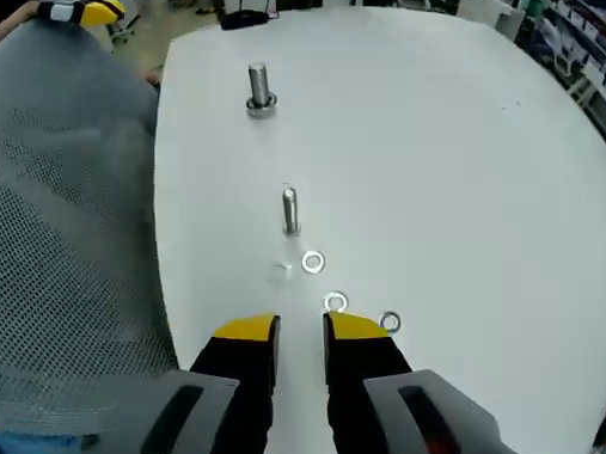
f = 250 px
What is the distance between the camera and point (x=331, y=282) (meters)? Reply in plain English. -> Measured from the camera, point (x=331, y=282) is 0.204 meters away.
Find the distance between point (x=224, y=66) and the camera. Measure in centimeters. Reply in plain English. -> Along the camera's viewing axis, point (x=224, y=66) is 34.8 centimeters out.
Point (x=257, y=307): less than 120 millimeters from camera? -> no
